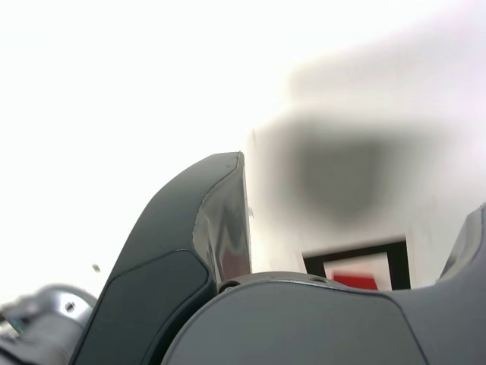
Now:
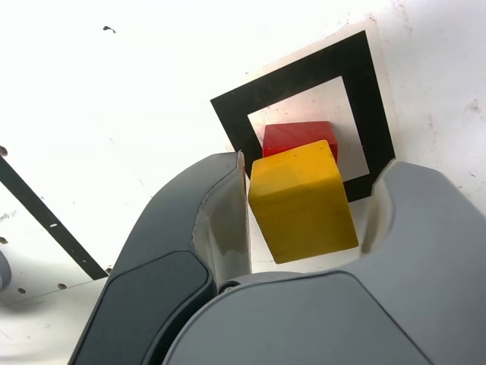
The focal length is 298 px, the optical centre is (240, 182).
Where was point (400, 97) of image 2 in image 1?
[420, 271]
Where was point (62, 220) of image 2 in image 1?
hidden
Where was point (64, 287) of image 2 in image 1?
hidden
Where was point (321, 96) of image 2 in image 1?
[373, 263]
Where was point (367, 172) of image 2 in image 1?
hidden
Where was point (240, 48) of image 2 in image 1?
[329, 234]
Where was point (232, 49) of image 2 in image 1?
[325, 234]
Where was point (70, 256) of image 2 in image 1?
hidden
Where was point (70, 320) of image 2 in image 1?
out of view
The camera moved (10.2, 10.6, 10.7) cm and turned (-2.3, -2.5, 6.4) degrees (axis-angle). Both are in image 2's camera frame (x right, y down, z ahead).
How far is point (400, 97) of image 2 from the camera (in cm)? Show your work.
Match in image 1: (420, 271)
Lens distortion: small
With the camera's turn undone = (420, 271) rotated by (2.3, 2.5, -6.4) degrees = (445, 239)
Shift in y = 239 - 97 = 142 px
Pixels from centre = 239 - 182 = 57 px
Depth = (focal length * move down - pixels from centre * move ahead) / shift = (298 * 10.6 - 57 * 10.7) / 142 = (3158.8 - 609.9) / 142 = 2548.9 / 142 = 17.9 cm
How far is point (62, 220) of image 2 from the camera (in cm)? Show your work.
Match in image 1: hidden, so can't triangulate
Estimated depth ~ 25.5 cm
